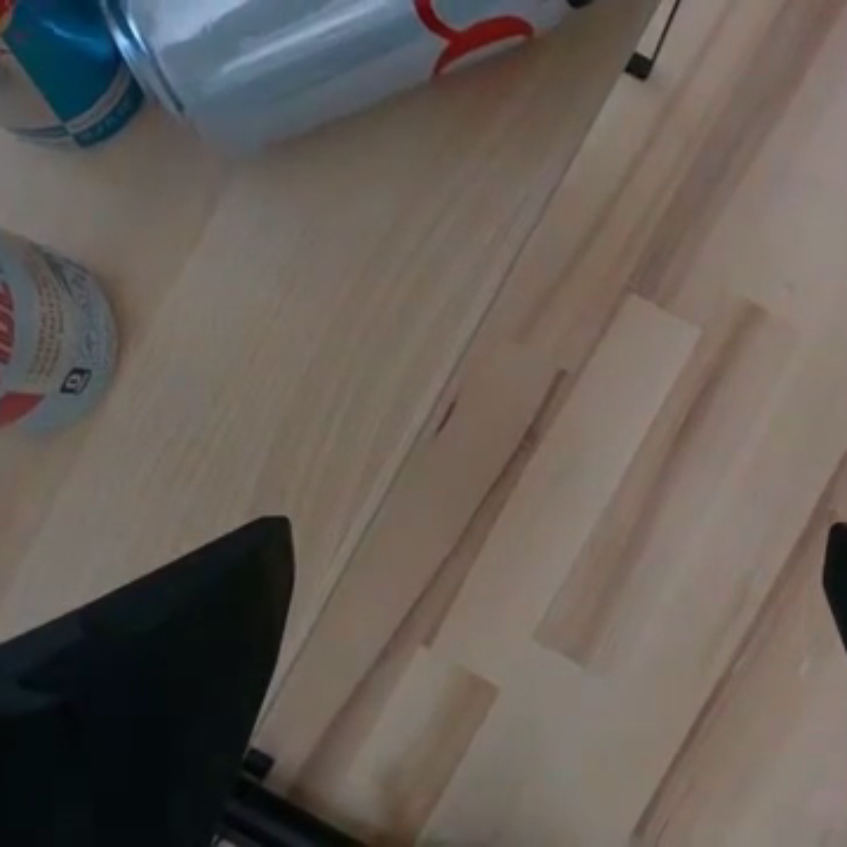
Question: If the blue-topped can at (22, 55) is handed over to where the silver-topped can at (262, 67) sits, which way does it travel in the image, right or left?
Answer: Right.

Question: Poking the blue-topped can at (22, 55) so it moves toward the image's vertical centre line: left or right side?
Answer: Left.

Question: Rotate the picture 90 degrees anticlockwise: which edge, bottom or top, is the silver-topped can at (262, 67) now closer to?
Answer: Bottom.

